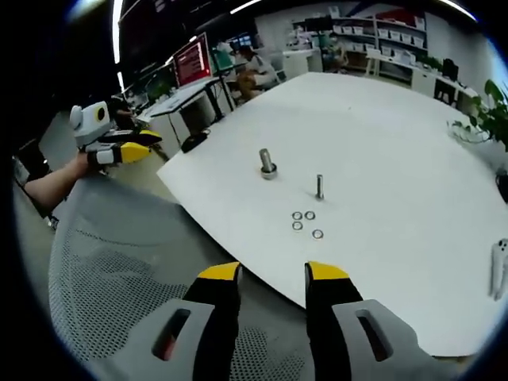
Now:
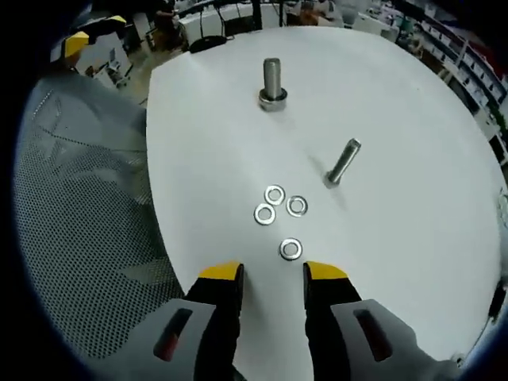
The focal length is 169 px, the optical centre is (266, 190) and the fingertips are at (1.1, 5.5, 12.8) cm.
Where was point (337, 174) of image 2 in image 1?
[320, 193]
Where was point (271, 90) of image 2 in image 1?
[267, 167]
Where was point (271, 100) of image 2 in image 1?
[269, 172]
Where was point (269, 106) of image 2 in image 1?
[270, 176]
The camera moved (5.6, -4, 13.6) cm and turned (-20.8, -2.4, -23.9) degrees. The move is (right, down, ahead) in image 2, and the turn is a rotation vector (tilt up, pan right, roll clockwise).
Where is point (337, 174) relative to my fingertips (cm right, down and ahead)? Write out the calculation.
Match in image 1: (320, 193)
Lens distortion: too large to triangulate
Estimated depth ~ 13.8 cm
Right of the camera ~ 6.3 cm
Down from the camera ~ -1.4 cm
Offset = (right, down, depth) - fingertips = (6.3, -1.4, 13.8) - (1.1, 5.5, 12.8) = (5.2, -6.9, 1.0) cm
Would closing now pinch that exact spot? no
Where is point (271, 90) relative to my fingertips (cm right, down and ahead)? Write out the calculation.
Match in image 1: (267, 167)
Lens distortion: significant, but it mostly cancels in the depth
Corrected for the turn = (267, 167) rotated by (20.8, 2.4, 23.9) degrees = (299, 104)
Shift in x = 299 - 271 = 28 px
Pixels from centre = 299 - 266 = 33 px
Depth = (focal length * move right - pixels from centre * move ahead) / shift = (169 * 5.6 - 33 * 13.6) / 28 = (946.4 - 448.8) / 28 = 497.6 / 28 = 17.8 cm
Right of the camera ~ 0.6 cm
Down from the camera ~ -12.1 cm
Offset = (right, down, depth) - fingertips = (0.6, -12.1, 17.8) - (1.1, 5.5, 12.8) = (-0.5, -17.6, 5.0) cm
Would closing now pinch that exact spot? no
